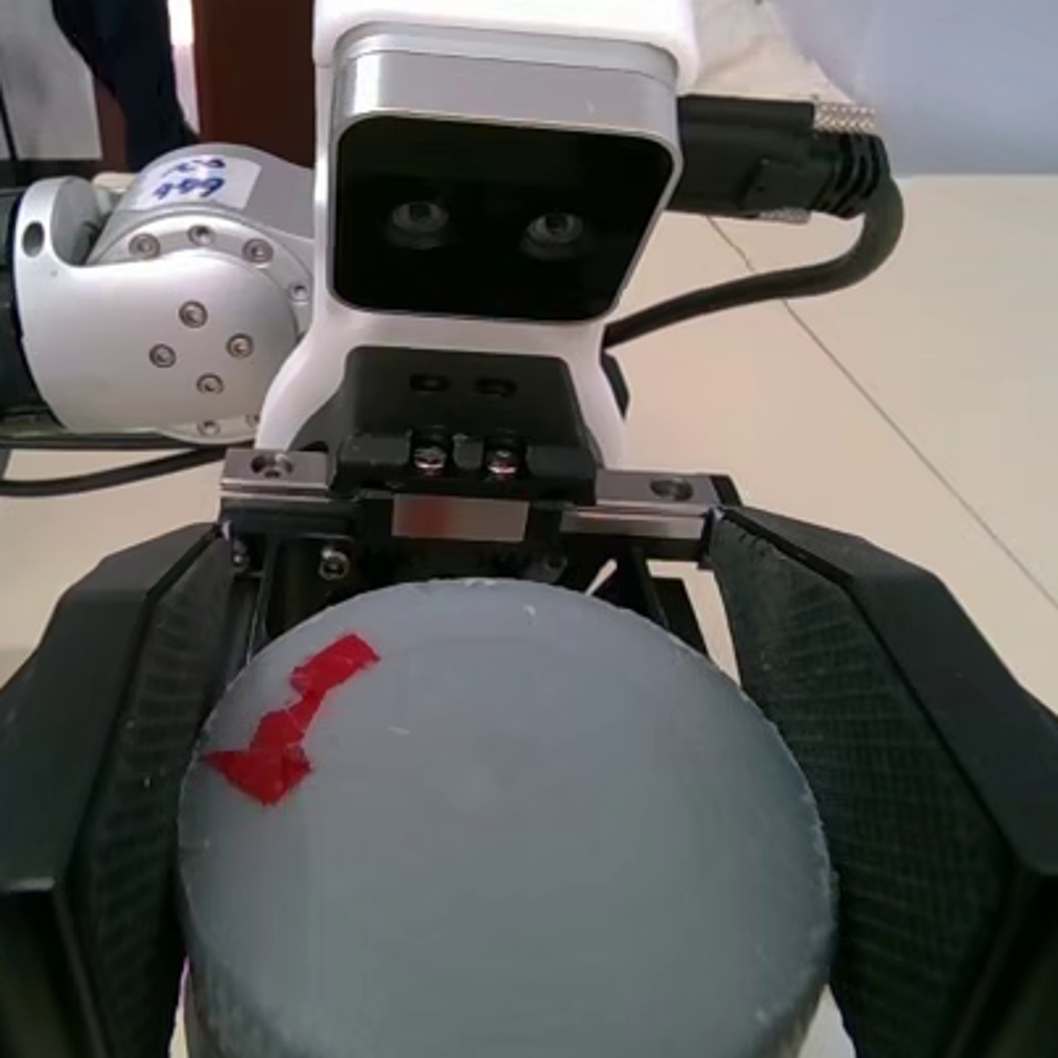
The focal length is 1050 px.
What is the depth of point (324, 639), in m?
0.084
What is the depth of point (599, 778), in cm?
7.4
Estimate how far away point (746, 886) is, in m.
0.069
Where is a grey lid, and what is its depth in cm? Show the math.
Location: (542, 865)
Edge pixels: (182, 834), (820, 834)
Span in the image = 820 − 182 = 638 px
Real span ≈ 4.5 cm
Depth = focal length × real span / span in the image = 1050 × 4.5 / 638 = 7.4 cm
